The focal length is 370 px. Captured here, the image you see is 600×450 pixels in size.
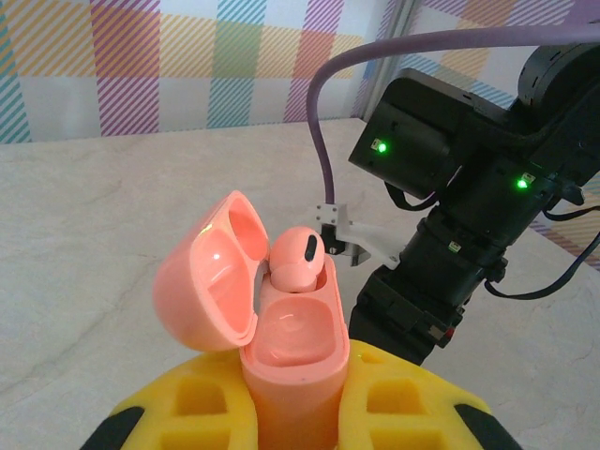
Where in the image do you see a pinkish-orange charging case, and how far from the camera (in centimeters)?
(292, 349), 7.2 centimeters

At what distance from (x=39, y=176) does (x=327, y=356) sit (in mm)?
477

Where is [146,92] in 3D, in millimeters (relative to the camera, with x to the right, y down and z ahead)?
(-223, -202, 552)

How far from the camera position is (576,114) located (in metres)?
0.178

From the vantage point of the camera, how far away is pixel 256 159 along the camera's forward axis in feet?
1.922

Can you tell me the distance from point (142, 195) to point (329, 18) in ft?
1.620

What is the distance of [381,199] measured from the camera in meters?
0.580

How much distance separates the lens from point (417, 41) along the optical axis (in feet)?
0.516

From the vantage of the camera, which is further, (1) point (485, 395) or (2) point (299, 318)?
(1) point (485, 395)

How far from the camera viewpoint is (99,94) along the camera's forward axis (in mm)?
512

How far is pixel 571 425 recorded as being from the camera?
331mm

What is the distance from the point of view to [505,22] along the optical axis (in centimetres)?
65.7

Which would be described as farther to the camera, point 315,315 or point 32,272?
point 32,272

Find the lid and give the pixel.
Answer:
(210, 274)

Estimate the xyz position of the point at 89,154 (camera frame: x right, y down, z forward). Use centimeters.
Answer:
(-27.3, -9.6, 48.6)

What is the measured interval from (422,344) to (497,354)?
0.183m

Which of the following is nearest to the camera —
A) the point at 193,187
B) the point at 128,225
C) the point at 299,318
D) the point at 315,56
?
the point at 299,318

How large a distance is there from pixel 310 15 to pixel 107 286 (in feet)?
1.894

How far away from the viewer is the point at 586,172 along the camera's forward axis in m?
0.195
